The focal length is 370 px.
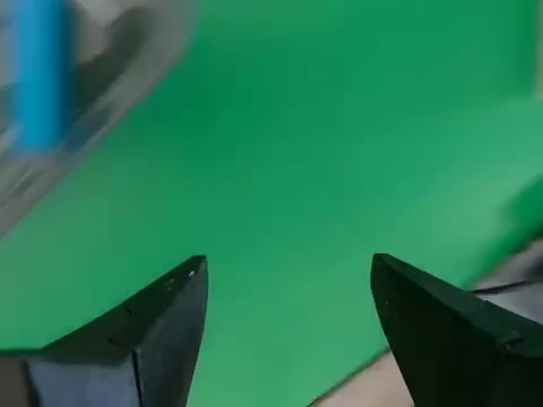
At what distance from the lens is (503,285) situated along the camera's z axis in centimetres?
29.2

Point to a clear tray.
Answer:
(106, 102)

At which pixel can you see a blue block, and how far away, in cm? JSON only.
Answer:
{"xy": [35, 68], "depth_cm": 14.5}

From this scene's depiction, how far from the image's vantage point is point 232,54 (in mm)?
185

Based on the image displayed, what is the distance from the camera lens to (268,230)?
0.234 meters

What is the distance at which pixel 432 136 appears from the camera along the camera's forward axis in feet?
0.785

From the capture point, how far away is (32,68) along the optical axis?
0.144 m

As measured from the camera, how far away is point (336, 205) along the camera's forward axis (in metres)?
0.240

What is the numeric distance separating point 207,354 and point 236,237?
0.096 m

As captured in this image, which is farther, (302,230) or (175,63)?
(302,230)

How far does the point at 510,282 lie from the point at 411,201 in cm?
11.3

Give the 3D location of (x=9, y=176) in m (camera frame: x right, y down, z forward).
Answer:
(-0.132, -0.013, 0.177)

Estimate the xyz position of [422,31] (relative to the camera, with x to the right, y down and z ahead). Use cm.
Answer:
(8.5, -9.7, 20.9)

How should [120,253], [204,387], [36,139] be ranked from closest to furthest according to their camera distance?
1. [36,139]
2. [120,253]
3. [204,387]

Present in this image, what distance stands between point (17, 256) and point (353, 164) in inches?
7.93

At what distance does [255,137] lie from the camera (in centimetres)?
20.6

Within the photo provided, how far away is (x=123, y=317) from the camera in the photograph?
0.213 feet

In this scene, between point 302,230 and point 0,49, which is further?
point 302,230

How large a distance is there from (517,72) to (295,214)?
0.167 m
